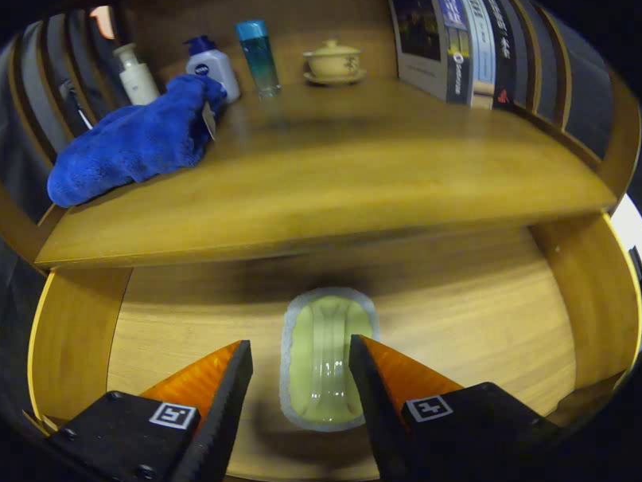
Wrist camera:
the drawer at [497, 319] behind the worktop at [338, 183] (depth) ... 37 mm
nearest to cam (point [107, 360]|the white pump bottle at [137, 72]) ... Point [107, 360]
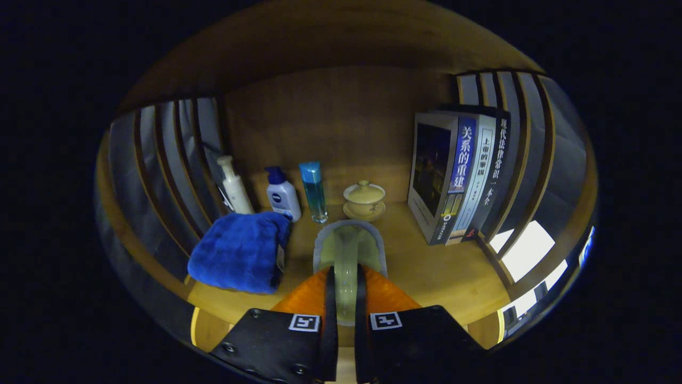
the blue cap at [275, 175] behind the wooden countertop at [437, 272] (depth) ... 95 mm
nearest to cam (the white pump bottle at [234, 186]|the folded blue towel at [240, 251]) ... The folded blue towel
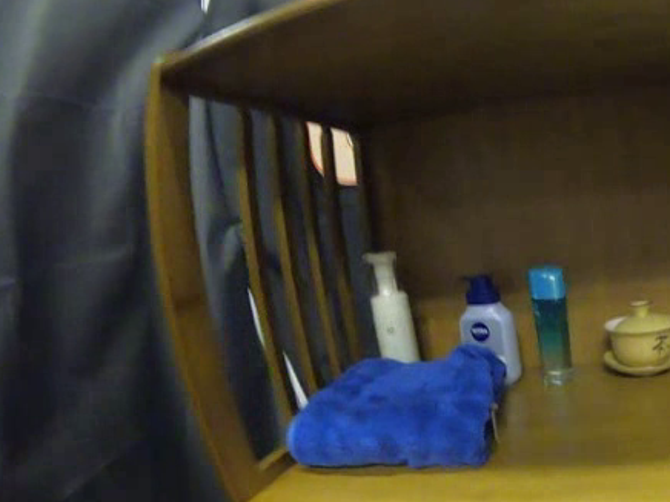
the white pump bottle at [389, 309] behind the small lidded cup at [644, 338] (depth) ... 146 mm
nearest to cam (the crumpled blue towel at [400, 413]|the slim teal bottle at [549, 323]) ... The crumpled blue towel
